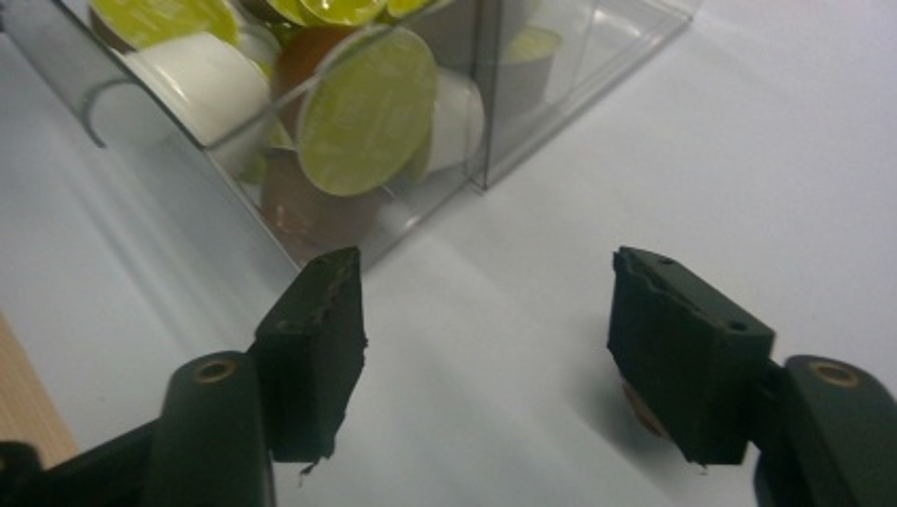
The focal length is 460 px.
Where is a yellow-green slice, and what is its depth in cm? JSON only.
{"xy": [364, 117], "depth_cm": 13.3}
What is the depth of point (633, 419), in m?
0.165
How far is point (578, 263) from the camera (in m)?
0.198
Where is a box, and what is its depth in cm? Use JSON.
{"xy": [415, 100], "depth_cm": 14.5}
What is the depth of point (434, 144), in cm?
17.5
